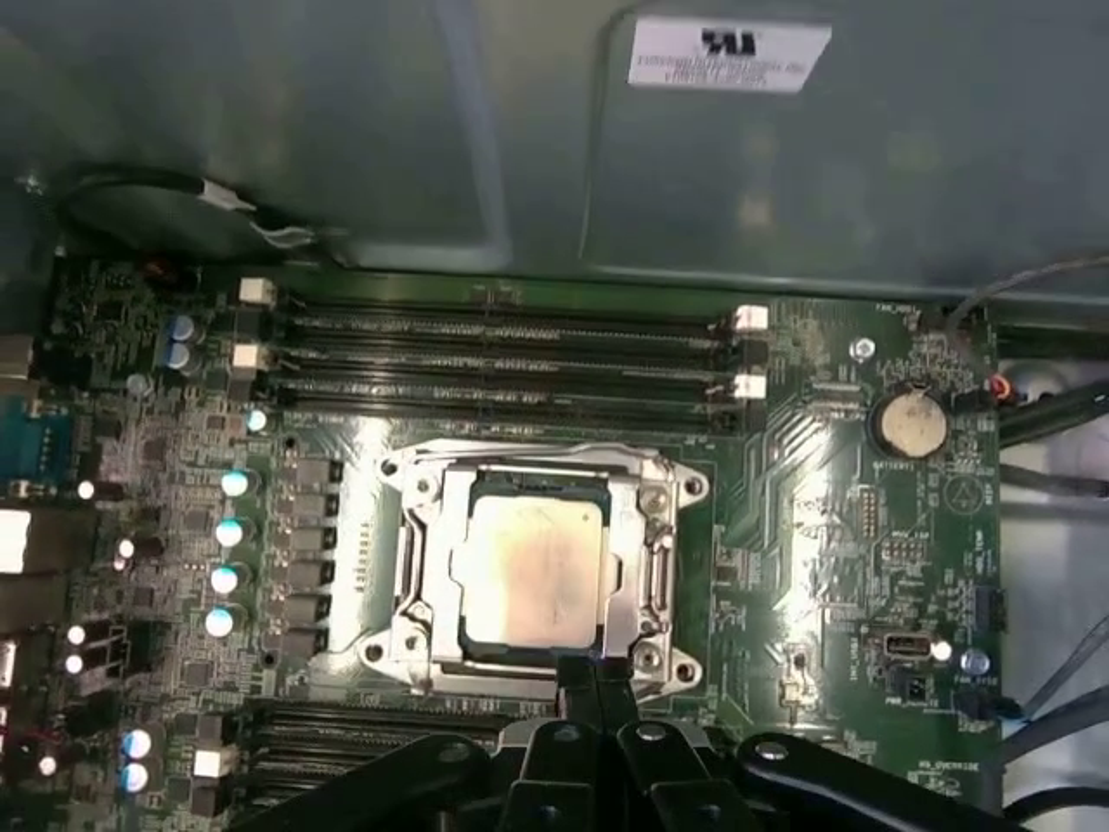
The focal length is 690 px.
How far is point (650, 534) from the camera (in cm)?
20.5
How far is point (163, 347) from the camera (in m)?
0.22
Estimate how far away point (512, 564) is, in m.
0.20
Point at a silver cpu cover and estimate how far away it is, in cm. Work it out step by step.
Pixel: (538, 550)
Opposite edges: (398, 563), (673, 576)
Apparent size = √((673 - 398)² + (576 - 563)²) = 275 px
Actual size ≈ 8.2 cm
Distance = focal length · actual size / apparent size = 690 · 8.2 / 275 = 20.6 cm
